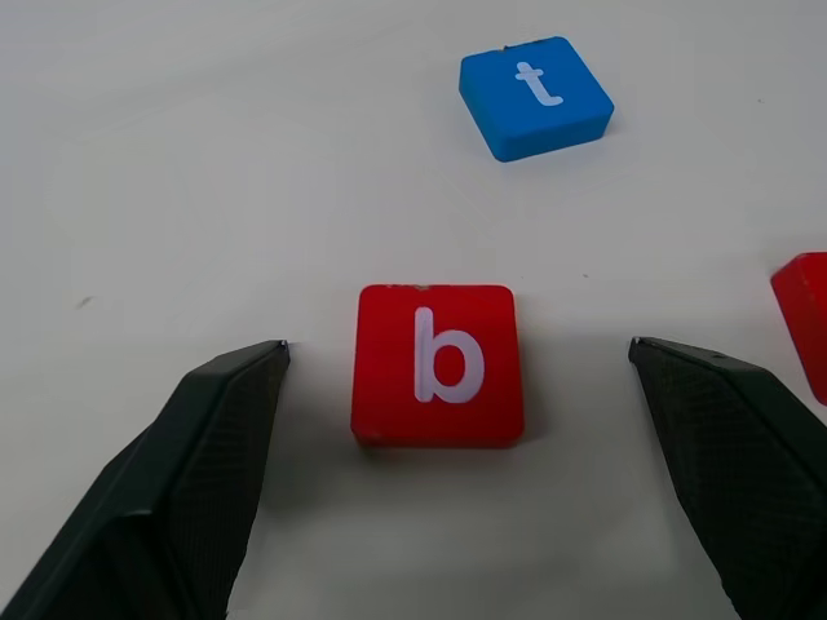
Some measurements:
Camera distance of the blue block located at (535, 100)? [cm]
About 12.4 cm
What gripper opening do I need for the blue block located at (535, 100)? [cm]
About 3.2 cm
